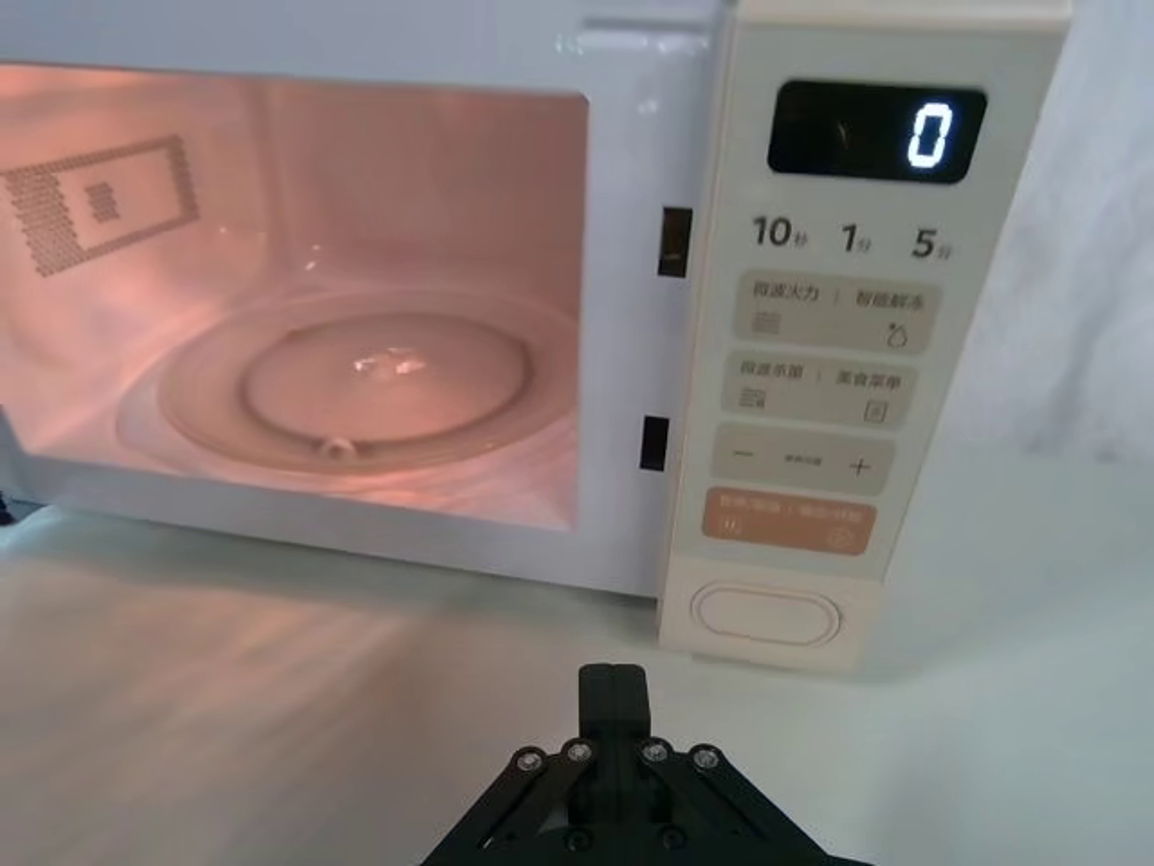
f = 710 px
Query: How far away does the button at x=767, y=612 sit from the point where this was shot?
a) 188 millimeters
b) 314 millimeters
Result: b
